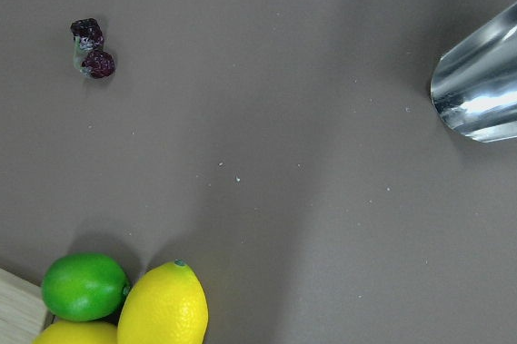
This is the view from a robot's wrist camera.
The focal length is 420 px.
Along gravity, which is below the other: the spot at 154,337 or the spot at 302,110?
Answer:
the spot at 302,110
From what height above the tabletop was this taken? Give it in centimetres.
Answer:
~33.8 cm
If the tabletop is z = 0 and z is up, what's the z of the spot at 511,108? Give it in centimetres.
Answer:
~1.5 cm
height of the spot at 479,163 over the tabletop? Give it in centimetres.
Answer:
~0.0 cm
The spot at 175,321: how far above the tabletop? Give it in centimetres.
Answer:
~5.0 cm
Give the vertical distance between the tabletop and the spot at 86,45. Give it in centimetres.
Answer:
~1.7 cm
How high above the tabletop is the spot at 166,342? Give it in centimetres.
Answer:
~5.4 cm
